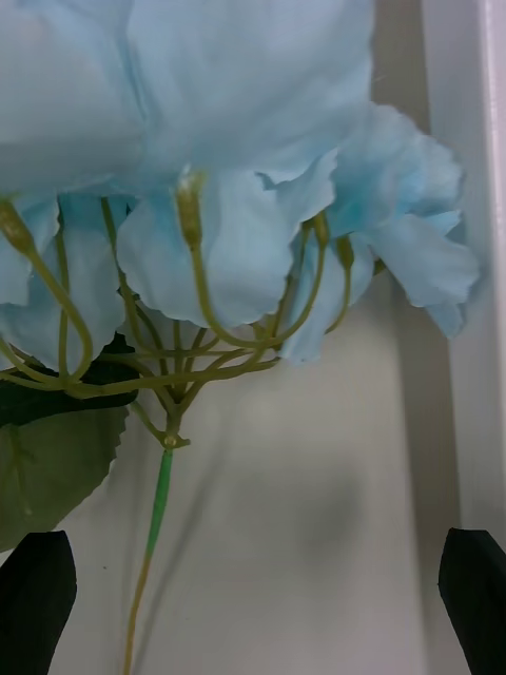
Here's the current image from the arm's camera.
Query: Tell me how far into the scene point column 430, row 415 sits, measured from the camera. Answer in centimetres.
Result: ~14.4 centimetres.
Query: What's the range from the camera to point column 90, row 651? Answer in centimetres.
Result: ~16.8 centimetres.
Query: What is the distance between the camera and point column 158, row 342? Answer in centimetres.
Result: ~14.1 centimetres.
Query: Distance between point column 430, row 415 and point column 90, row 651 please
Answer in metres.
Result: ~0.165 metres.
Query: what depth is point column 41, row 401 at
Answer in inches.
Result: ~4.1 inches.
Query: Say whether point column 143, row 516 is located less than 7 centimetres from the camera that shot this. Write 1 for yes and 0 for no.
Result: 0
